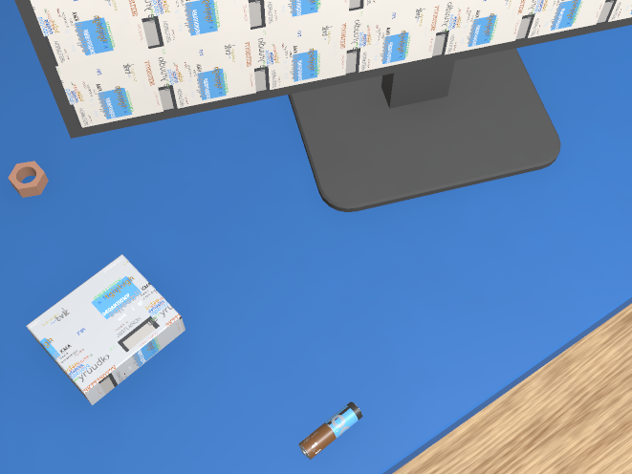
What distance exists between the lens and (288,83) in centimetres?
70.5

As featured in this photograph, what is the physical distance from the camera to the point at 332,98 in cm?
79.3

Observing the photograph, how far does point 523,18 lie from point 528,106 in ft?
0.34

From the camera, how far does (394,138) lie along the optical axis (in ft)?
2.54

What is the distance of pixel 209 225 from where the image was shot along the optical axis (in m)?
0.74

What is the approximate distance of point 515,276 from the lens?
0.72 metres

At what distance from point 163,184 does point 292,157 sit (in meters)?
0.11

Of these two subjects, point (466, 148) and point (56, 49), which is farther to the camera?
point (466, 148)

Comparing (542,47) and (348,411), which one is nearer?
(348,411)

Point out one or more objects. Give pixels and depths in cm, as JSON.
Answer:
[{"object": "box", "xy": [106, 328], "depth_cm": 66.5}, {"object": "monitor", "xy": [330, 44], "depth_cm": 67.7}, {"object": "battery", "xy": [330, 430], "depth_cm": 64.2}, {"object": "nut", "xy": [25, 172], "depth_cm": 75.7}]

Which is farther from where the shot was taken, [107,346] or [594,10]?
[594,10]

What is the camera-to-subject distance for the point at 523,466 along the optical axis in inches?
54.69

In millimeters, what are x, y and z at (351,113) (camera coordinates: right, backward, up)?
(31, -786, 110)

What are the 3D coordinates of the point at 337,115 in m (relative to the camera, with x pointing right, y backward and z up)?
(0.020, -0.784, 0.108)

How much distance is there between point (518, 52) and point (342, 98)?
0.18 m

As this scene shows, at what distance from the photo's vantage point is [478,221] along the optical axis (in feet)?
2.44

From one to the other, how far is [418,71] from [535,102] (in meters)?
0.12

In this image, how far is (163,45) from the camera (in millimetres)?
632
